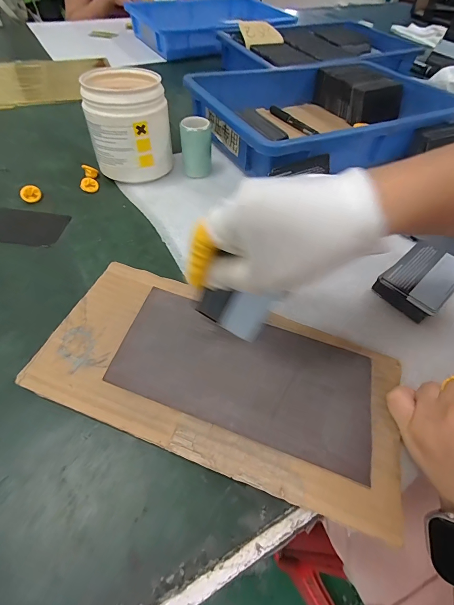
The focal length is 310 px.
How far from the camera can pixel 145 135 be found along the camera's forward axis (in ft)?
1.174

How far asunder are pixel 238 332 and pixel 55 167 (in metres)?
0.345

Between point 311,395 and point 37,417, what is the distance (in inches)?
7.83

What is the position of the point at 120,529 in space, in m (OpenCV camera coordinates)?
(-0.063, 0.135, 0.185)

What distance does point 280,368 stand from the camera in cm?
25.0

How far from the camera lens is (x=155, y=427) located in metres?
0.217

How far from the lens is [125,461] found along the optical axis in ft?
0.681

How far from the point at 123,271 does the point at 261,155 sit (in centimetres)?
19.8

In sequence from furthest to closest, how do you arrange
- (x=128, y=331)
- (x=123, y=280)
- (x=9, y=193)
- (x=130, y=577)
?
(x=9, y=193)
(x=123, y=280)
(x=128, y=331)
(x=130, y=577)

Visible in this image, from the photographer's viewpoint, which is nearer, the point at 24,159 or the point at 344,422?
the point at 344,422

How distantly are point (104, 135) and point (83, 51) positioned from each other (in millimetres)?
570

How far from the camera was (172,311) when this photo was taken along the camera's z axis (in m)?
0.279

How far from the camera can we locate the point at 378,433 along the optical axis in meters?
0.222

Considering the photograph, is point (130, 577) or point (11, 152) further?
point (11, 152)

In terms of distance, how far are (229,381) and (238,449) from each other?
0.159ft

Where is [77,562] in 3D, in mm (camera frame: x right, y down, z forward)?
(-83, 146, 175)

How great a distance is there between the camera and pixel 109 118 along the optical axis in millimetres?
339

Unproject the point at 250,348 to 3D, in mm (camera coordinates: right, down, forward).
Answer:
(20, 38, 259)

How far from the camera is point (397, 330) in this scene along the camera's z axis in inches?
11.28

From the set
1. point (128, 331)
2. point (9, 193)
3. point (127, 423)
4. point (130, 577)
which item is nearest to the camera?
point (130, 577)

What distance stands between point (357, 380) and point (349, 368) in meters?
0.011

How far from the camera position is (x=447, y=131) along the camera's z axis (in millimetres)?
428
